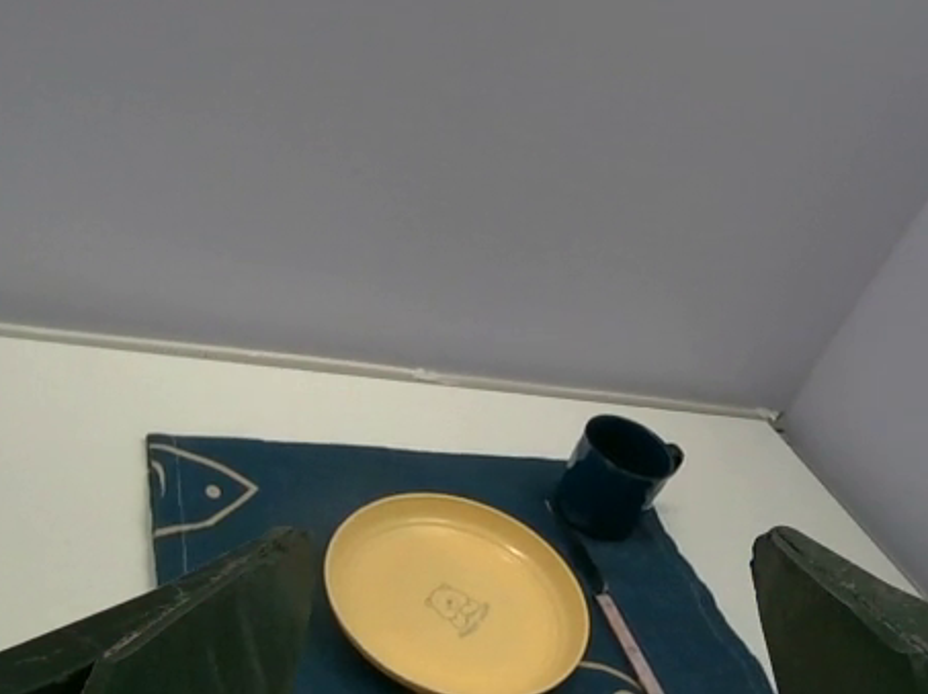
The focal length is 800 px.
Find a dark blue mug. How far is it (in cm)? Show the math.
Pixel: (621, 465)
Opposite edges: (589, 532), (643, 426)
Size in the image = sqrt((643 - 589)^2 + (532 - 426)^2) = 119 px
True size ≈ 11.4 cm
Distance = focal length * true size / size in the image = 800 * 11.4 / 119 = 76.6 cm
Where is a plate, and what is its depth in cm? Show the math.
Pixel: (447, 592)
Opposite edges: (332, 538), (578, 660)
Size in the image = sqrt((578 - 332)^2 + (660 - 538)^2) = 275 px
True size ≈ 19.8 cm
Distance = focal length * true size / size in the image = 800 * 19.8 / 275 = 57.6 cm
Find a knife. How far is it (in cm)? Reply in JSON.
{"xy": [580, 557], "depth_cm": 70.1}
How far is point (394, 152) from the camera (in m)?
0.702
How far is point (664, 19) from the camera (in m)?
0.718
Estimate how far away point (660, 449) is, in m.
0.754
